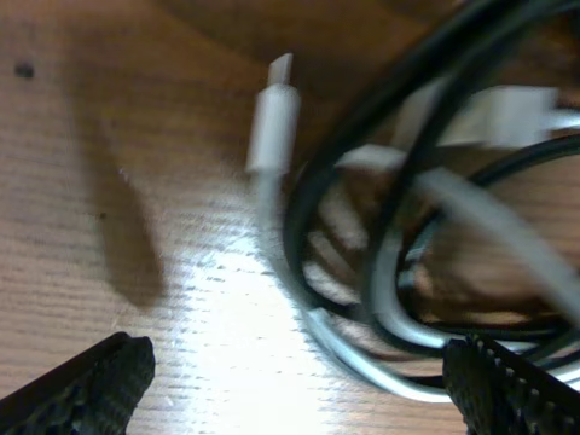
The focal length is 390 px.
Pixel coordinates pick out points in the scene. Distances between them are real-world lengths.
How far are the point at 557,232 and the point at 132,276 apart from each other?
0.117 metres

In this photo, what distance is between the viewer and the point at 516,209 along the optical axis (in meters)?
0.104

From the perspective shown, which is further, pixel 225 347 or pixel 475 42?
pixel 225 347

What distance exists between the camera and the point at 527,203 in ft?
0.338

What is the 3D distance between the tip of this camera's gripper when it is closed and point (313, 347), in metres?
0.022

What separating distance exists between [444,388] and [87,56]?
132mm

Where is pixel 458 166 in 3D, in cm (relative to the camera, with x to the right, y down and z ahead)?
(4.3, -1.3, 9.8)

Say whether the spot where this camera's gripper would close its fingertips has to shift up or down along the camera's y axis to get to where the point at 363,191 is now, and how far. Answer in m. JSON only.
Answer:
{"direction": "up", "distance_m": 0.040}

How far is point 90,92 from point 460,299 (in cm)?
11.0

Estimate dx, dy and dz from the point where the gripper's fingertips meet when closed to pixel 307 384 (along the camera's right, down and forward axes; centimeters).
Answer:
(0.4, 1.8, 2.6)

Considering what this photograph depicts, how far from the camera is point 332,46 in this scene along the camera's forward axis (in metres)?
0.086

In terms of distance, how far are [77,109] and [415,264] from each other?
0.091m

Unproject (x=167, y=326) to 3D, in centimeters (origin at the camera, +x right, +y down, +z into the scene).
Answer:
(-3.4, 3.0, 11.0)

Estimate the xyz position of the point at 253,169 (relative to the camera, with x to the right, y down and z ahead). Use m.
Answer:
(-0.009, -0.011, 0.095)

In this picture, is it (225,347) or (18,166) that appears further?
(225,347)

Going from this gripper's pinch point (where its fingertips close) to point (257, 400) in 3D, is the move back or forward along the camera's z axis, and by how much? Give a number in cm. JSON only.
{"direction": "forward", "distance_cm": 2.7}

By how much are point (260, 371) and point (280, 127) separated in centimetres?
7.2

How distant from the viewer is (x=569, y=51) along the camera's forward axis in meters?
0.089

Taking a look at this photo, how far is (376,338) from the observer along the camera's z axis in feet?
0.376

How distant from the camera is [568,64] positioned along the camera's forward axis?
9.0cm

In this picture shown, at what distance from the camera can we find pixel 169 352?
0.113 metres

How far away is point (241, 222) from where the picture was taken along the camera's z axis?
3.93 inches

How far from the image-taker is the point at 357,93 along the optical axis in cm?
9.0

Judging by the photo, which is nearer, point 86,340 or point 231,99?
point 231,99

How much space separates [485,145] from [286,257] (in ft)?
0.189
